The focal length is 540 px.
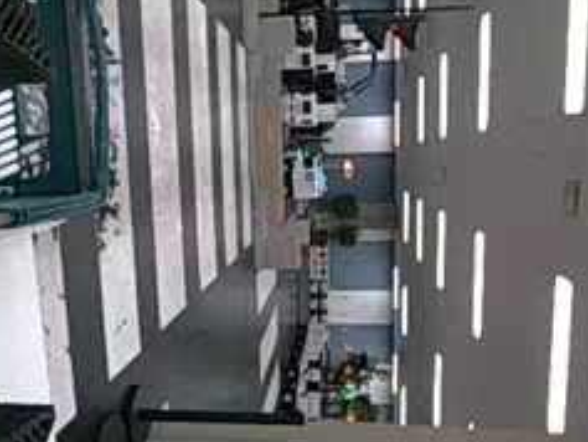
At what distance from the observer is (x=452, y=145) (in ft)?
25.592

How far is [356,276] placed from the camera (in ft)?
45.940

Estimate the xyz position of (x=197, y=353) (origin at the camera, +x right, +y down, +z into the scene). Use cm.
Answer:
(-72.6, 99.6, 395.4)

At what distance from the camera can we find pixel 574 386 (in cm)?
381.0

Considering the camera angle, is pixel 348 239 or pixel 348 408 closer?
pixel 348 408

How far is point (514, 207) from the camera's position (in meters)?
5.133

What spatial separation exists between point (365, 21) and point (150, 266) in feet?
14.265

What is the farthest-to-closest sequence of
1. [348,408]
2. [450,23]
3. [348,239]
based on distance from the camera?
[348,239]
[348,408]
[450,23]

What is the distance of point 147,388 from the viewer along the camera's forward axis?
2932 millimetres

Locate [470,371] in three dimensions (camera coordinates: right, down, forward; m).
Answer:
(2.151, 1.848, 6.665)

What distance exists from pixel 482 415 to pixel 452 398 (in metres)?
1.482

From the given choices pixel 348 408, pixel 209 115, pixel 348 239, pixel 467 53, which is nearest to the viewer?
pixel 209 115

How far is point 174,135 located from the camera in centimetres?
349.3

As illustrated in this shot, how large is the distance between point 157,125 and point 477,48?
468.3 centimetres

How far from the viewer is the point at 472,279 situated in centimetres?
665.8

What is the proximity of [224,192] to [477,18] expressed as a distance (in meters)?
3.797

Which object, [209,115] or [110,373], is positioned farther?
[209,115]

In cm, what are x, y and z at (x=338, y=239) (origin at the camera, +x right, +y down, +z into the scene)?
(113.0, 49.1, 1400.0)

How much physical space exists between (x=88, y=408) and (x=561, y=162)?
3630 mm

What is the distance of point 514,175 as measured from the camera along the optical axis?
16.881ft

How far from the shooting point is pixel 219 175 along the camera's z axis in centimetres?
477.8

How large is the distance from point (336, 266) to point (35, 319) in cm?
1362.4

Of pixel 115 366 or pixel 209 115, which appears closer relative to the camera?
pixel 115 366
